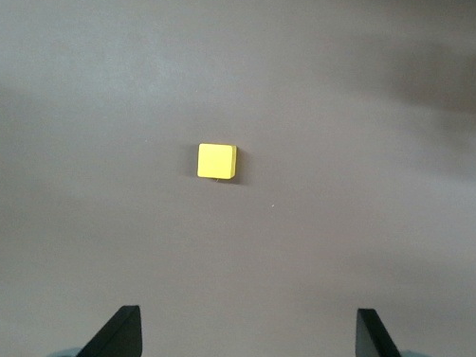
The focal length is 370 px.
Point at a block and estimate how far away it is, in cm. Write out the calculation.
Pixel: (217, 161)
Edges: (198, 160), (237, 162)
Apparent span = √((237 − 198)² + (162 − 160)²) = 39 px
Actual span ≈ 6.0 cm
Distance = focal length × actual span ÷ apparent span = 370 × 6.0 ÷ 39 = 56.9 cm
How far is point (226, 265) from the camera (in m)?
0.61
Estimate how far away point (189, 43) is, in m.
0.58
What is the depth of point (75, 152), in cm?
59.7
